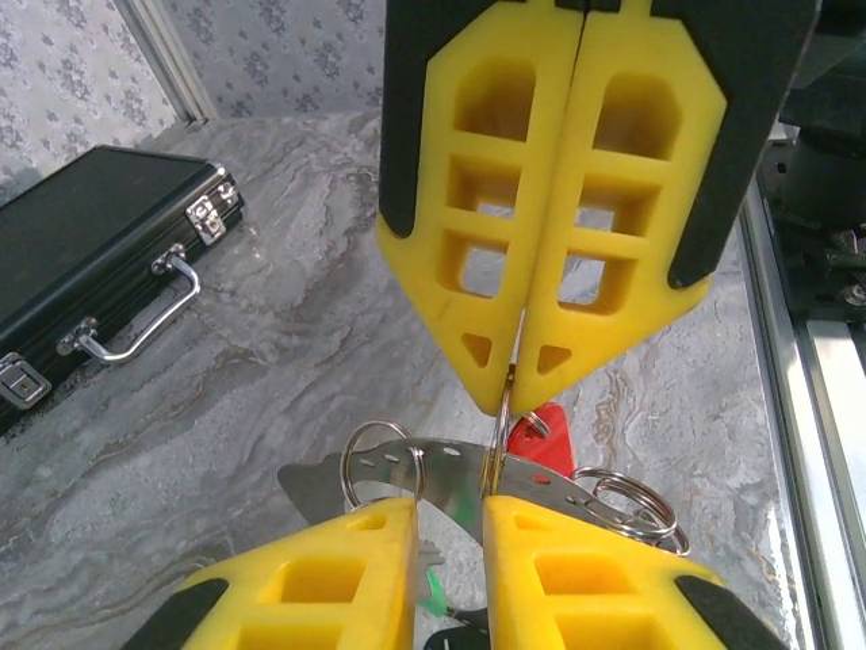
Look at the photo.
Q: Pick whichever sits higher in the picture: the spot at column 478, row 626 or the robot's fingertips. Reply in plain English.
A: The robot's fingertips are higher in the picture.
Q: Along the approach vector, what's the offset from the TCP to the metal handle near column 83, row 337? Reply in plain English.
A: Along the gripper's pointing direction, the metal handle near column 83, row 337 lies ahead of the fingertips by 28.7 centimeters.
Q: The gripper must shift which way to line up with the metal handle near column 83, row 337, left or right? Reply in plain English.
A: To reach the metal handle near column 83, row 337, the hand has to go left.
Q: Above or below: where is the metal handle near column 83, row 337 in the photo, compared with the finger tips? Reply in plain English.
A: The metal handle near column 83, row 337 appears above the finger tips in the photo.
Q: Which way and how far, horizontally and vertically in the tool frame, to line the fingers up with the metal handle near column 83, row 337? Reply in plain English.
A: To center the metal handle near column 83, row 337 on the tool axis, the gripper moves 27.7 centimeters to the left and 11.0 centimeters down.
